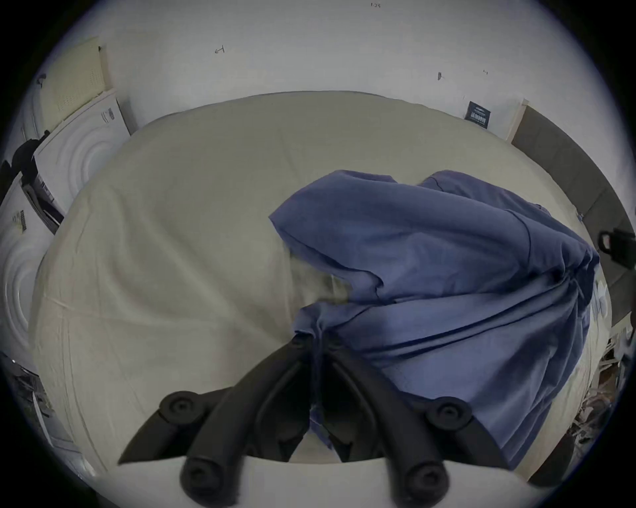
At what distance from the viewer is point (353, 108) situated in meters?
0.381

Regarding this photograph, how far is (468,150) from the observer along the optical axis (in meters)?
0.308

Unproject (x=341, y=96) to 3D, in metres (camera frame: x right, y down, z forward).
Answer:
(0.078, -0.554, 0.501)

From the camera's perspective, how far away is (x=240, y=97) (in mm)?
599

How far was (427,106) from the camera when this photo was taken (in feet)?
1.993

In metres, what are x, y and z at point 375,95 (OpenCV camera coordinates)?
(0.244, -0.686, 0.589)

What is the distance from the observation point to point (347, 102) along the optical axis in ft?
1.412

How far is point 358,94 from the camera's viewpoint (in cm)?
55.7

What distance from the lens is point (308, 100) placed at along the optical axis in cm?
43.3

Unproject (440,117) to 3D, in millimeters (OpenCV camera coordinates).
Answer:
(449, -506, 473)

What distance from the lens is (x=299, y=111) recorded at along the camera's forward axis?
0.345m

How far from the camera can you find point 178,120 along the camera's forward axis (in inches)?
17.48
